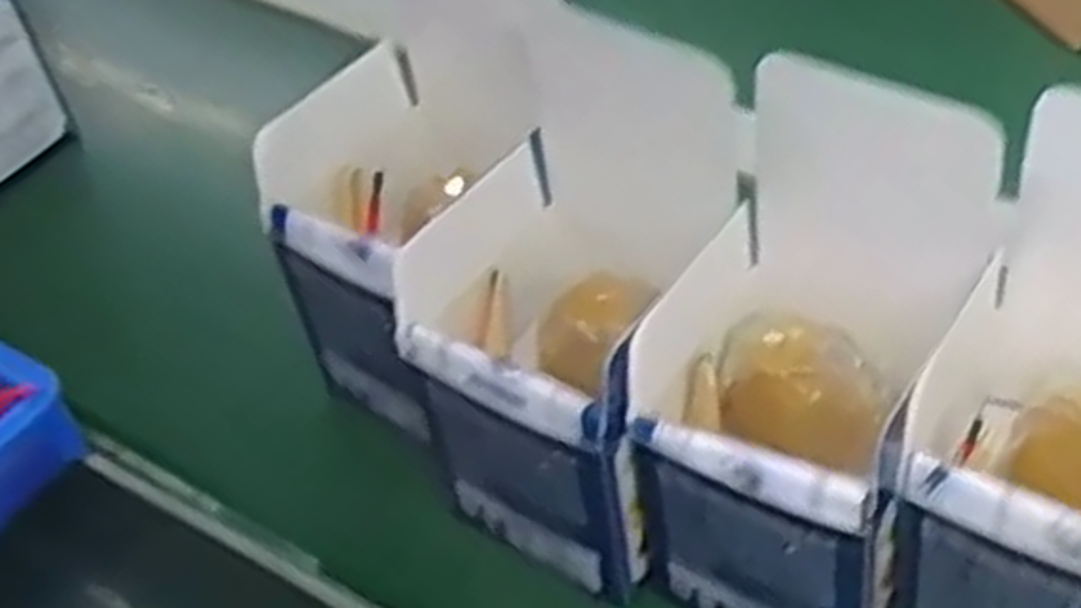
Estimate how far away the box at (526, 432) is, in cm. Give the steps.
Endpoints: (617, 21), (493, 532)
True span ~ 18.2 cm
Span in pixels = sqrt((617 - 493)**2 + (532 - 21)**2) = 526 px
Focal length ~ 1360 px
Depth = focal length * true span / span in pixels = 1360 * 18.2 / 526 = 47.1 cm
